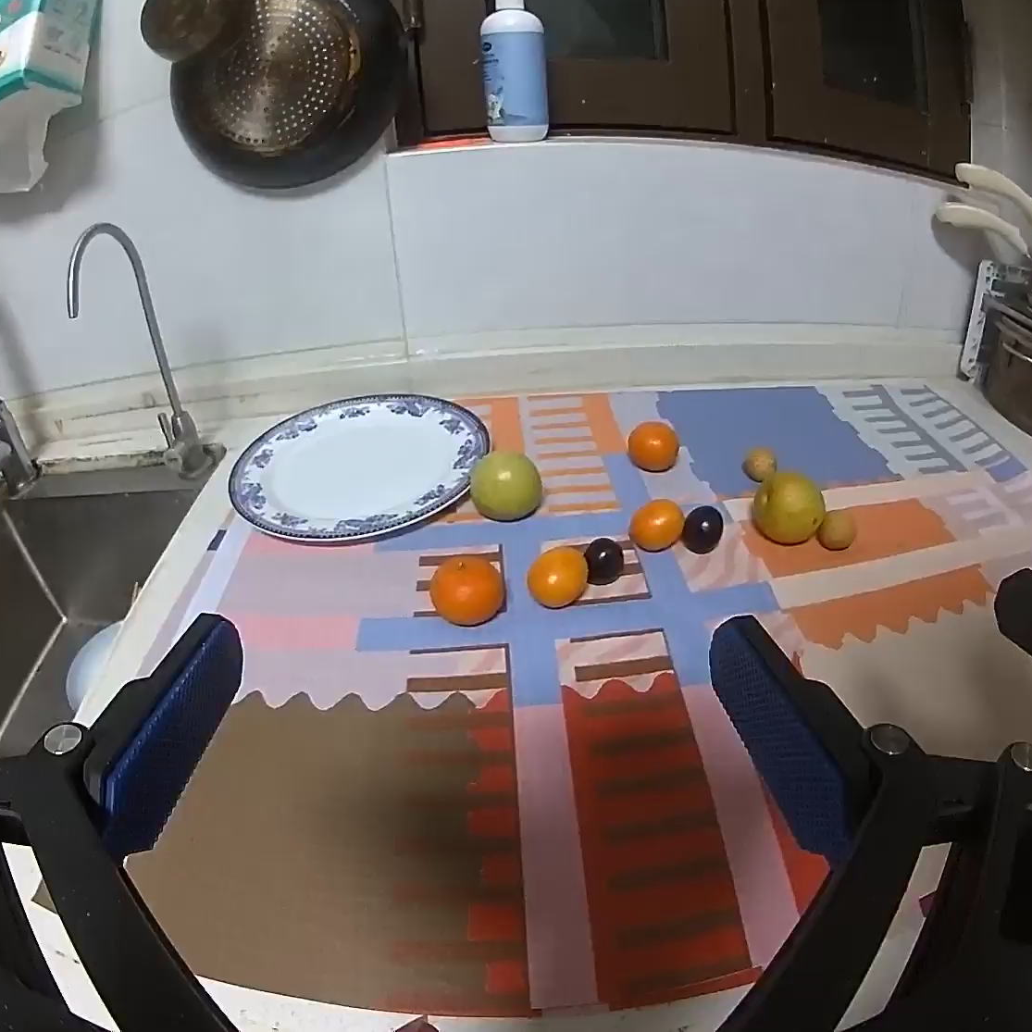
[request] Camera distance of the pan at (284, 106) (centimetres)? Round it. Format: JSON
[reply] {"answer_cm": 40}
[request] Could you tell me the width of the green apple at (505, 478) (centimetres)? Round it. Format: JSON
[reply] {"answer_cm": 5}
